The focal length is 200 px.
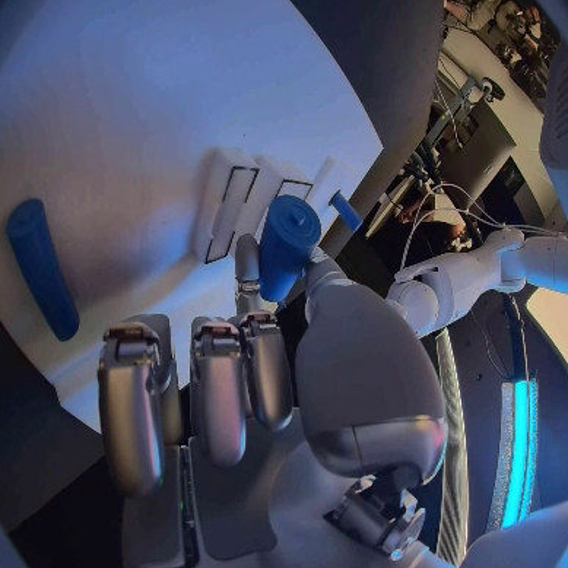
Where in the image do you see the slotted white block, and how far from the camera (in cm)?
[235, 203], 10.3 cm

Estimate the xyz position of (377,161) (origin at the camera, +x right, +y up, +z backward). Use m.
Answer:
(0.166, 0.178, -0.305)

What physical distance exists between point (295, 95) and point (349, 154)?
0.121 meters

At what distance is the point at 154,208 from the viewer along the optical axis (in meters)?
0.078

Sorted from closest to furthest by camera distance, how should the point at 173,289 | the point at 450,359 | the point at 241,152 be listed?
1. the point at 241,152
2. the point at 173,289
3. the point at 450,359

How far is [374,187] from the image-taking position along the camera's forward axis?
1.401ft

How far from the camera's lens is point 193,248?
0.388 ft

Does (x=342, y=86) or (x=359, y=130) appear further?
(x=359, y=130)

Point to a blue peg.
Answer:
[43, 265]

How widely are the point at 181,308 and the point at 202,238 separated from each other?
6.6 cm

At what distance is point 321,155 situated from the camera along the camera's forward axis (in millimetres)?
156

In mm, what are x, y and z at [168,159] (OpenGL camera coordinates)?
(-48, 42, -69)

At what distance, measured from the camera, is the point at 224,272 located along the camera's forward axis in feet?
0.556

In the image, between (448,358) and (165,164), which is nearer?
(165,164)

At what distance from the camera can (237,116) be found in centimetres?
7.9

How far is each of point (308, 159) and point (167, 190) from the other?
0.111 m

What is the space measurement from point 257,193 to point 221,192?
23 mm

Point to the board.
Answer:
(119, 110)

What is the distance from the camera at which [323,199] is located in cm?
20.7

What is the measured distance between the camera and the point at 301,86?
0.297ft

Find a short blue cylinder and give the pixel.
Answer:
(286, 244)
